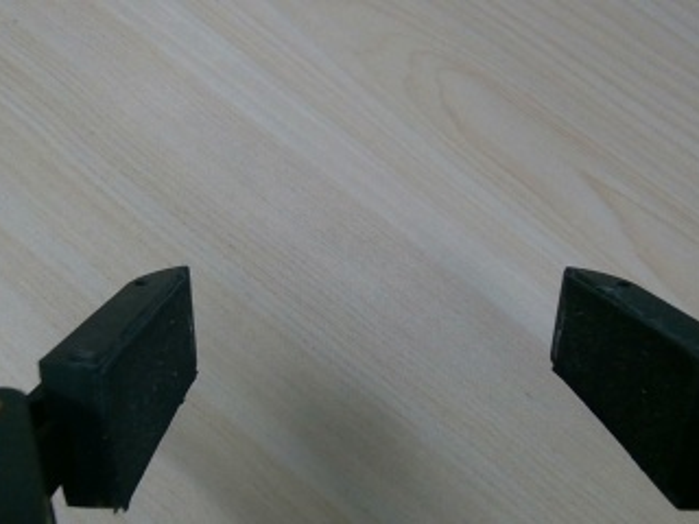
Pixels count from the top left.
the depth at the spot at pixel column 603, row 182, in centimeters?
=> Close to 18.8 cm.
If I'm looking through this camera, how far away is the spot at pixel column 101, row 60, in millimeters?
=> I'd estimate 165 mm.
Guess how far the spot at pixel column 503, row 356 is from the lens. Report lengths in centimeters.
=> It's about 15.7 cm away.
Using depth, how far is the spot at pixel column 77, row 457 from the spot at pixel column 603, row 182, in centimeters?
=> About 19.3 cm, straight-line.
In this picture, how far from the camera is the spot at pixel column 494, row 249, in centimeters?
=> The spot at pixel column 494, row 249 sits about 16.9 cm away.
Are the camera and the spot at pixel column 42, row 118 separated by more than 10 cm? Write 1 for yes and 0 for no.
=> 1
